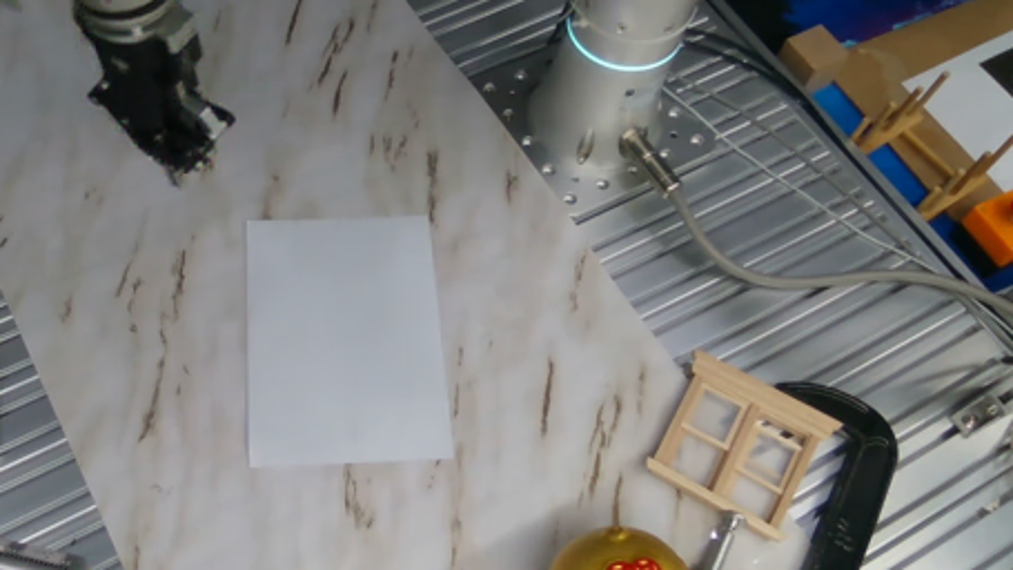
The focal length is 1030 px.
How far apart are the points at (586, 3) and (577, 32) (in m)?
0.042
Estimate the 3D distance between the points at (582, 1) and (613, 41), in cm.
5.2
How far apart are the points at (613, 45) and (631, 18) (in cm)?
4.2
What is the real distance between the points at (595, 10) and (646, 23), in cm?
5.3
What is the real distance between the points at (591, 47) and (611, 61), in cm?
2.5
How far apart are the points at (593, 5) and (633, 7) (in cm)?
4.7
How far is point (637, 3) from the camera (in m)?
0.997
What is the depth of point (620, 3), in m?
1.007
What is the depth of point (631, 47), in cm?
104.9
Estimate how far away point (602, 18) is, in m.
1.036
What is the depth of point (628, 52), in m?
1.055
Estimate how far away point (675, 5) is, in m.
1.001
